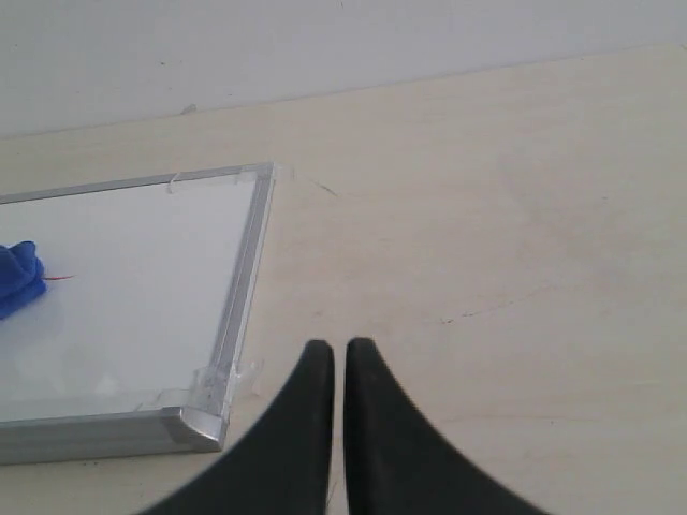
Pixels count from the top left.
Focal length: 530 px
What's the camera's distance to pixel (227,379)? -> About 32.9 cm
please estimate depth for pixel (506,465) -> About 26.5 cm
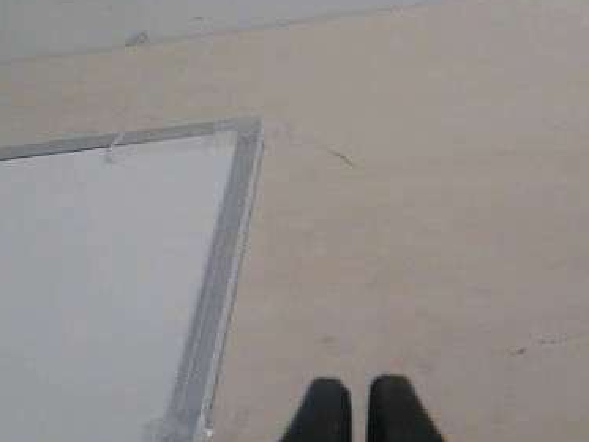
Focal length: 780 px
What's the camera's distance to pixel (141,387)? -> About 36.4 cm
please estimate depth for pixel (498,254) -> About 38.4 cm
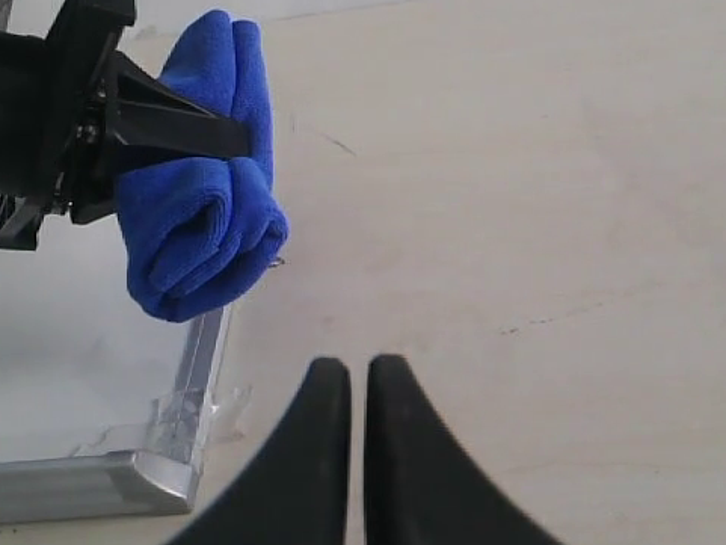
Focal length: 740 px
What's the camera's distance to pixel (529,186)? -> About 41.9 cm
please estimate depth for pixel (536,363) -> About 32.9 cm
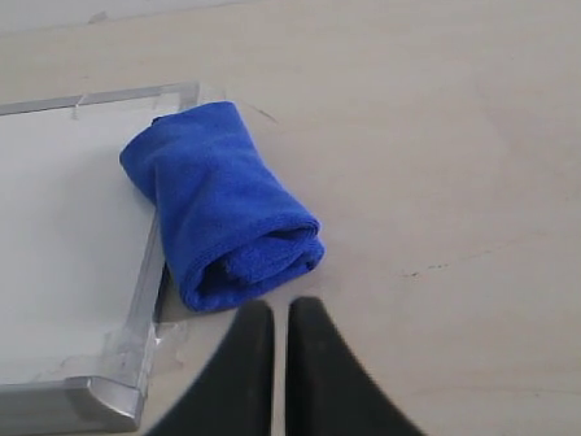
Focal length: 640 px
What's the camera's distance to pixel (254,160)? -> About 37.4 cm
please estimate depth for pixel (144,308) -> About 35.2 cm
